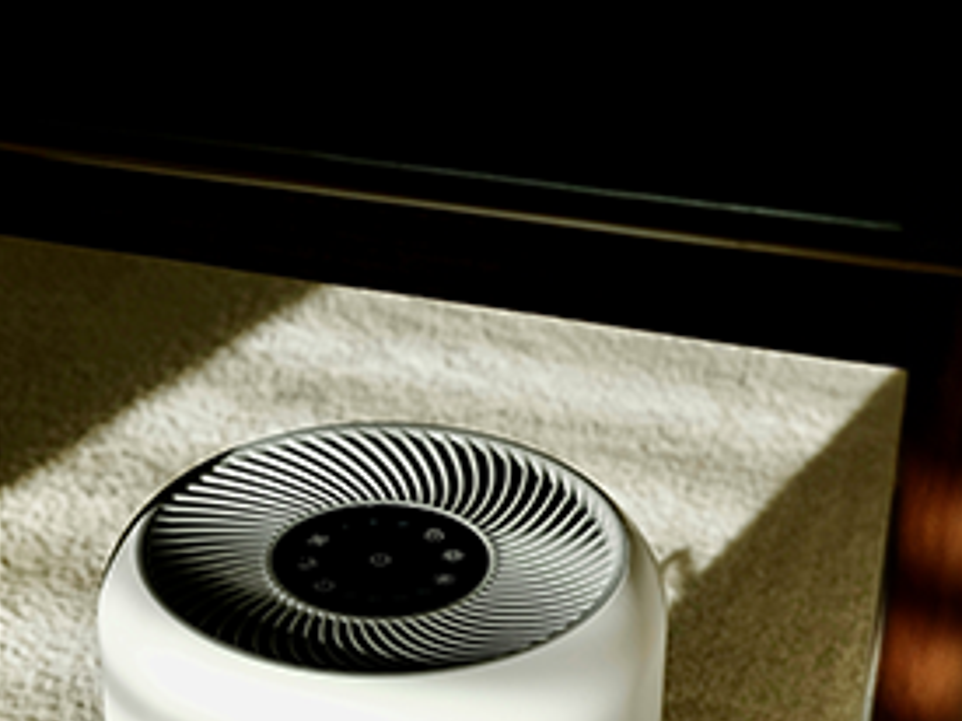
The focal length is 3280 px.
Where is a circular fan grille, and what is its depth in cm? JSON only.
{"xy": [383, 547], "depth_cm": 129.2}
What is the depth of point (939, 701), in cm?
108.2
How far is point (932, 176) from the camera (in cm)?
97.7
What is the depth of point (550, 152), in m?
1.003
